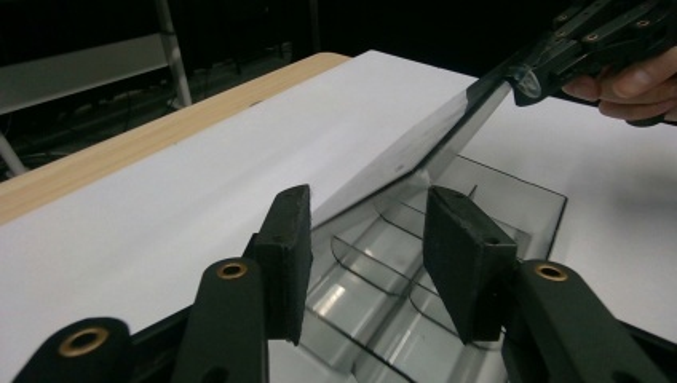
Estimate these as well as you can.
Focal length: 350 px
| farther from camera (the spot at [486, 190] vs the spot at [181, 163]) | the spot at [181, 163] |
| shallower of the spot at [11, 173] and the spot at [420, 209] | the spot at [420, 209] |
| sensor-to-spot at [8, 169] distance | 52.1 inches |
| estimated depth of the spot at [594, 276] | 9.8 inches |
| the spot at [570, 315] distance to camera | 2.2 inches |
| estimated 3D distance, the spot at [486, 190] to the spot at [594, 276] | 3.8 inches |
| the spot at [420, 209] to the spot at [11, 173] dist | 65.9 inches |
